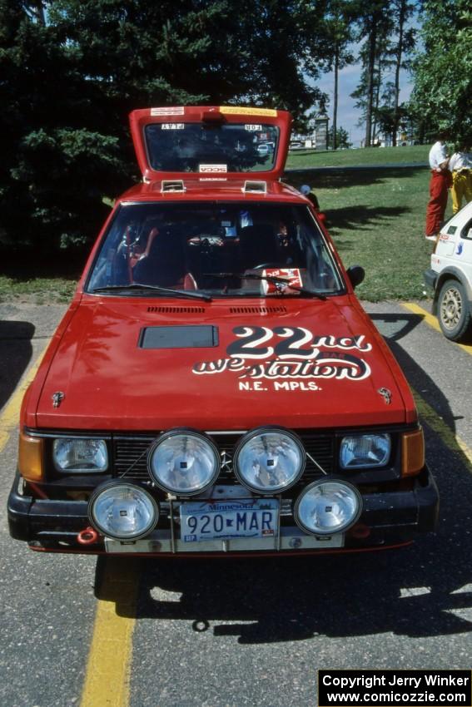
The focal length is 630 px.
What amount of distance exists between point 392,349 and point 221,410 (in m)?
4.25

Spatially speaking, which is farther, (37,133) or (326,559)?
(37,133)

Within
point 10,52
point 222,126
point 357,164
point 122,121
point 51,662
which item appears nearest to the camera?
point 51,662

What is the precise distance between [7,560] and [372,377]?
2053mm

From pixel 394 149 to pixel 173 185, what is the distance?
43.1 metres

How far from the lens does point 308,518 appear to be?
2.53 meters

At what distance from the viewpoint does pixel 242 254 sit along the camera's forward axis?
4016 millimetres

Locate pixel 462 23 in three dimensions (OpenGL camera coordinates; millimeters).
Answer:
(3460, 5043, -9656)

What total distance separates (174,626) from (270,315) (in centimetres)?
163

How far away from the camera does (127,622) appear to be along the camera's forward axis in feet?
9.29

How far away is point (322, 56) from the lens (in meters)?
24.5

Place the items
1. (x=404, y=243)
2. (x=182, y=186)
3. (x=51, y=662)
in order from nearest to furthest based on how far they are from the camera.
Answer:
1. (x=51, y=662)
2. (x=182, y=186)
3. (x=404, y=243)

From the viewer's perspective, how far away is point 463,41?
9.12 meters

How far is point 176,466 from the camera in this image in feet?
8.08

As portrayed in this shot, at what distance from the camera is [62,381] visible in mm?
2814

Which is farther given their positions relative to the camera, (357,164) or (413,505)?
(357,164)

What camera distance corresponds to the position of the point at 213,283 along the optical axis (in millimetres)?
3812

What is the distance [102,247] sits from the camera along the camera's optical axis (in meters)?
3.92

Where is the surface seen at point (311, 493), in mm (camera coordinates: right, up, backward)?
(301, -557, -2510)

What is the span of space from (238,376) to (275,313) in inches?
30.6

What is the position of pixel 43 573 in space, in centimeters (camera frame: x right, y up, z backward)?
(-95, -109, -313)

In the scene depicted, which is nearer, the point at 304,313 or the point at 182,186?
the point at 304,313

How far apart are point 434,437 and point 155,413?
8.73 feet
